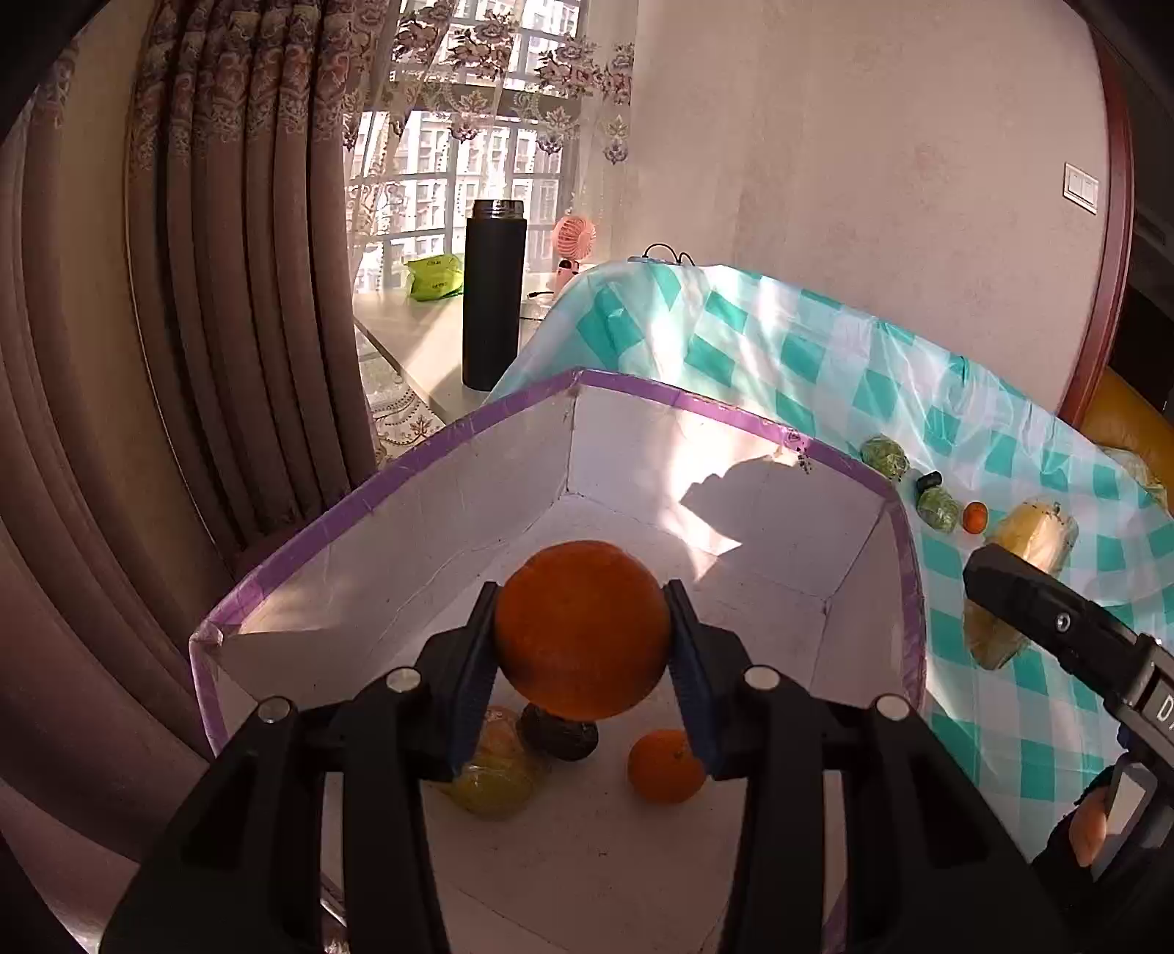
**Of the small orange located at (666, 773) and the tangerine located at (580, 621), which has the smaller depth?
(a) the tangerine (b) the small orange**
a

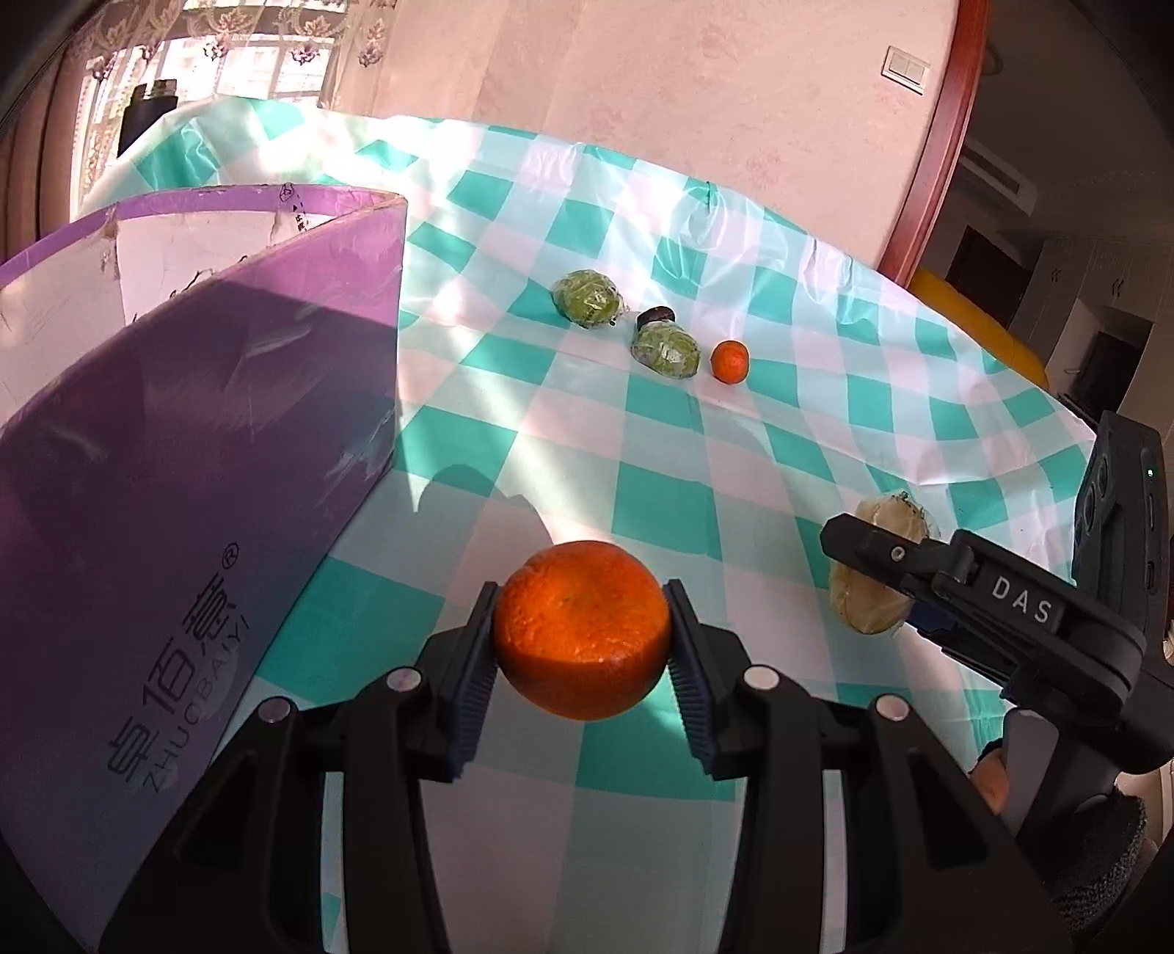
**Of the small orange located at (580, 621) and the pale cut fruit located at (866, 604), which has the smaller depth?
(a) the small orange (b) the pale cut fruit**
a

